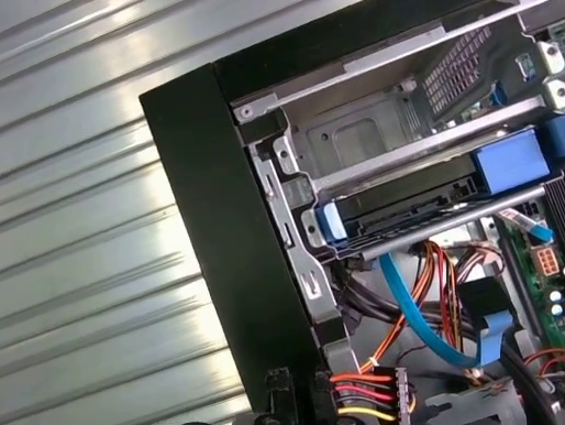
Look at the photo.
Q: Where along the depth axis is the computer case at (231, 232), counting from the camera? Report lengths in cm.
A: 18.6 centimeters
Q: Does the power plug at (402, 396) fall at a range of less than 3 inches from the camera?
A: No
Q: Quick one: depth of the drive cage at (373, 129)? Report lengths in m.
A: 0.354 meters
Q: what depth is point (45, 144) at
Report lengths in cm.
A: 37.1 centimeters
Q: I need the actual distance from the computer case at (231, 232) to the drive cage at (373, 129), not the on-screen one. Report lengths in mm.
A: 207 millimeters
